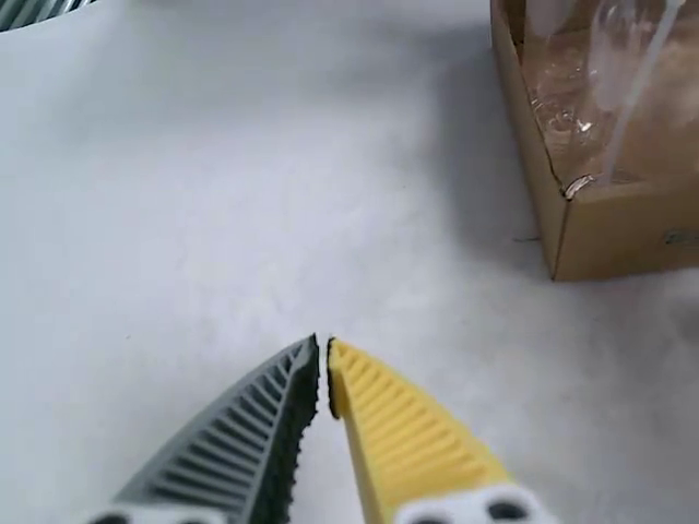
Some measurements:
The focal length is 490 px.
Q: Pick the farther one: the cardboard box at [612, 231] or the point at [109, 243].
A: The point at [109, 243].
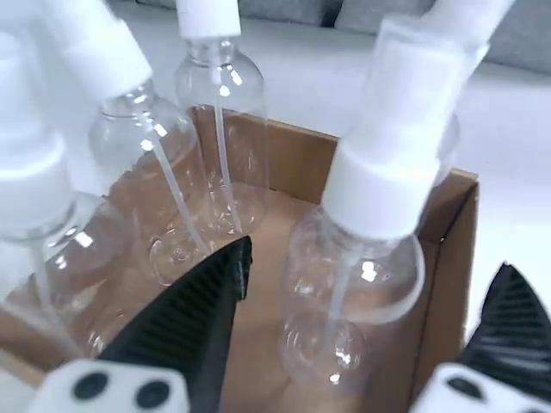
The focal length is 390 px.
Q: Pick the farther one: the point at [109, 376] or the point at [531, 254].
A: The point at [531, 254].
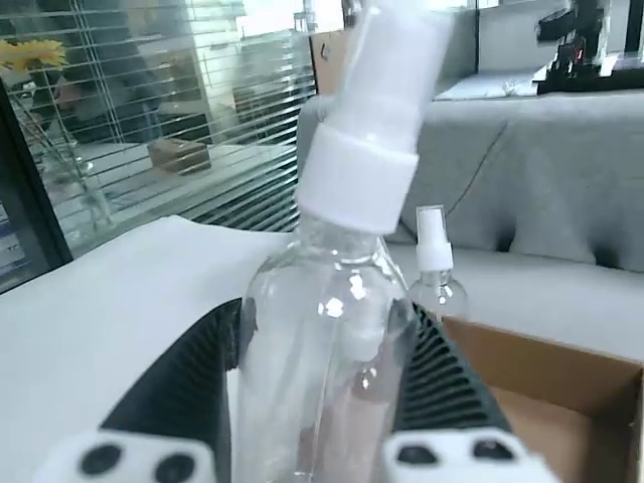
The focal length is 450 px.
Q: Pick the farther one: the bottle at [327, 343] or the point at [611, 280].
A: The point at [611, 280].
